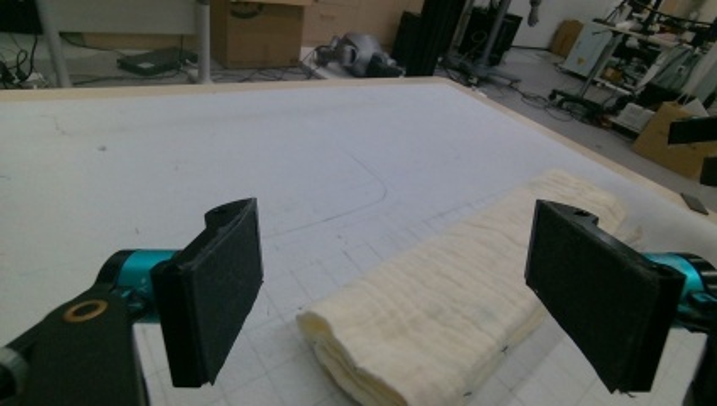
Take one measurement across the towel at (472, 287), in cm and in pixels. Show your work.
Actual size ≈ 8.0 cm
Edge pixels: (441, 234), (508, 348)
Size in pixels = √((508 - 441)² + (348 - 234)²) = 132 px
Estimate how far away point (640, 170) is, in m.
2.349
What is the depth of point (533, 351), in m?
0.210
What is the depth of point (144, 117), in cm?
32.5
